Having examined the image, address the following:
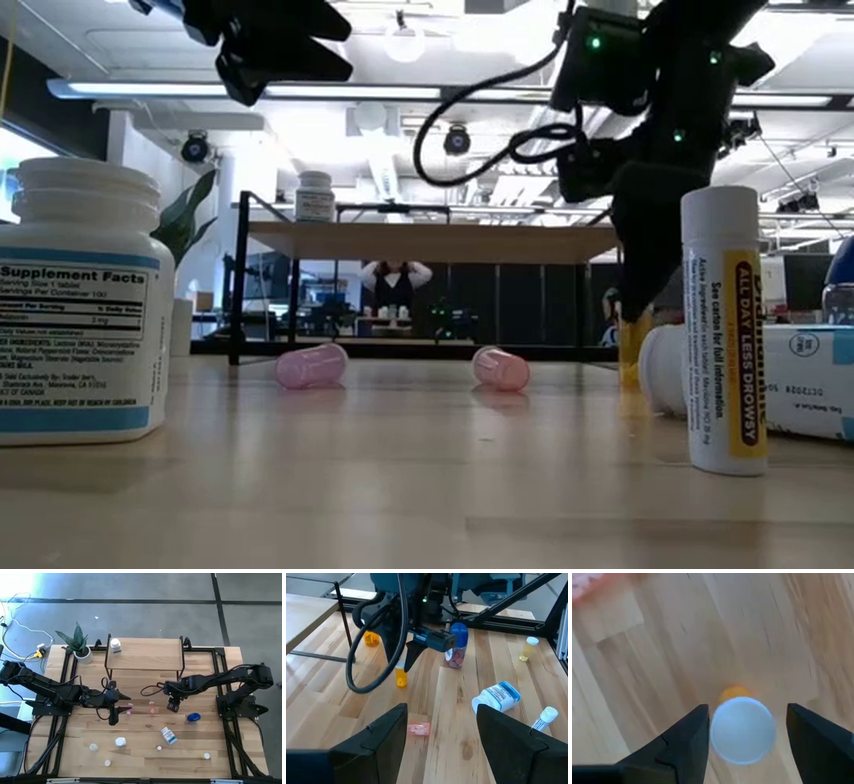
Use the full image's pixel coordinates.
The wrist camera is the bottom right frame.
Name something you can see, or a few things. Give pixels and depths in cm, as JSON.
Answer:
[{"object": "white cap", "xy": [742, 730], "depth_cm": 9.5}]

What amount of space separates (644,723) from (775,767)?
90 millimetres

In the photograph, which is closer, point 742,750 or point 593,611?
point 742,750

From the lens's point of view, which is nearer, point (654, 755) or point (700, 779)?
point (654, 755)

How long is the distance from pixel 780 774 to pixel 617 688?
0.119m

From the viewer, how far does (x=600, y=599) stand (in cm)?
15.4

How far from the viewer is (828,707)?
0.156 m

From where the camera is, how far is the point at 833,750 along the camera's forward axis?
67mm

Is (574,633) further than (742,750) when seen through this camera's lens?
Yes

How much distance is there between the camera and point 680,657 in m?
0.156

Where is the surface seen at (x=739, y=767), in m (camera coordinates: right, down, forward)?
(0.017, 0.058, 0.162)

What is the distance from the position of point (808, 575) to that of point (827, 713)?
0.293ft

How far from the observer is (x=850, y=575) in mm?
147

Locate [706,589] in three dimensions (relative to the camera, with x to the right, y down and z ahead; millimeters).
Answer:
(-4, -55, 151)

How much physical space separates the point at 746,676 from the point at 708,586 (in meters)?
0.061

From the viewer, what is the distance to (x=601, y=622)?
0.155 meters

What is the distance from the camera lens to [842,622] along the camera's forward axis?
150 mm

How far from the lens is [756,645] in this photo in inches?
6.04
